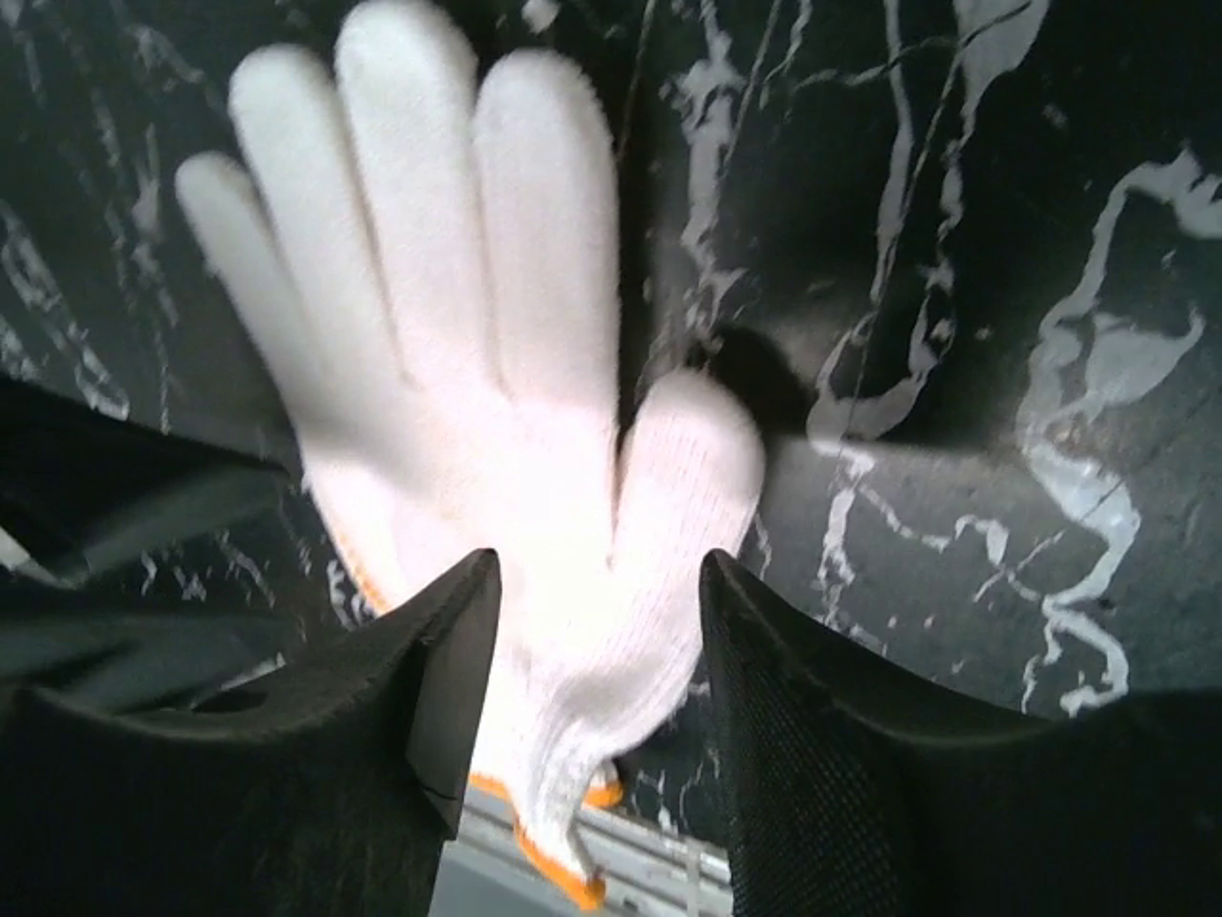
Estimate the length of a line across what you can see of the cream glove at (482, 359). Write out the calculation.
Actual span ≈ 17.1 cm
Endpoints: (336, 54), (658, 724)
Apparent span = √((658 - 336)² + (724 - 54)²) = 743 px
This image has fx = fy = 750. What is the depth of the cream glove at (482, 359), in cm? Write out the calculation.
Distance = focal length · actual span / apparent span = 750 · 17.1 / 743 = 17.3 cm
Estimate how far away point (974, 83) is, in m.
0.12
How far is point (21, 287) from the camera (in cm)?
27.7
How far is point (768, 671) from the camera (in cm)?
9.0
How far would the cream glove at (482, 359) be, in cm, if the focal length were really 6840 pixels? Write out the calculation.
Distance = focal length · actual span / apparent span = 6840 · 17.1 / 743 = 157.4 cm
